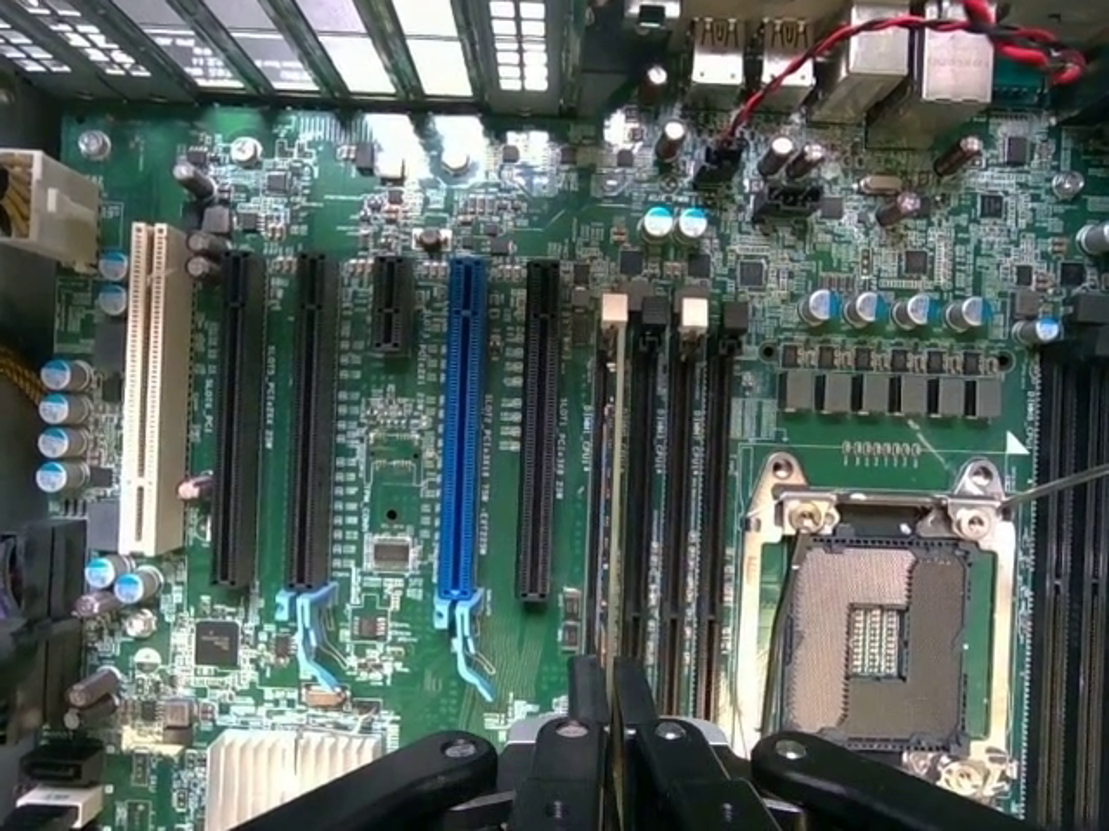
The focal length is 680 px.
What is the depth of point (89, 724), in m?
0.185
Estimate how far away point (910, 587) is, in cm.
18.7
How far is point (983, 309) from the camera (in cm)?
18.2
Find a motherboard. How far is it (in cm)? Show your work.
Location: (434, 407)
Endpoints: (44, 469), (1033, 469)
Apparent size = 1033 - 44 = 989 px
True size ≈ 27.0 cm
Depth = focal length · true size / apparent size = 680 · 27.0 / 989 = 18.6 cm
